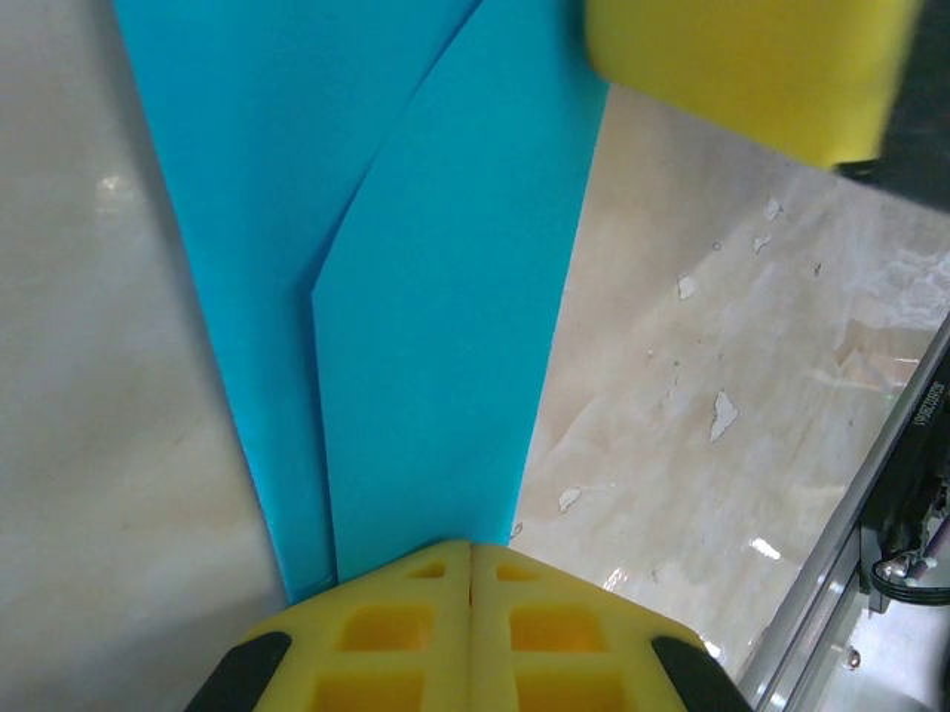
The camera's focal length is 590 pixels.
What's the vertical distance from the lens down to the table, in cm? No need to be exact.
7 cm.

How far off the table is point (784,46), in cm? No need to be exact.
4 cm.

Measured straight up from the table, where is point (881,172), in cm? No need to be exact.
5 cm.

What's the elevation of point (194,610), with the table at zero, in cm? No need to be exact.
0 cm.

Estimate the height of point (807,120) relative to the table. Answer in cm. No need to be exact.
4 cm.

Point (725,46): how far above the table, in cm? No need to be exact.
3 cm.

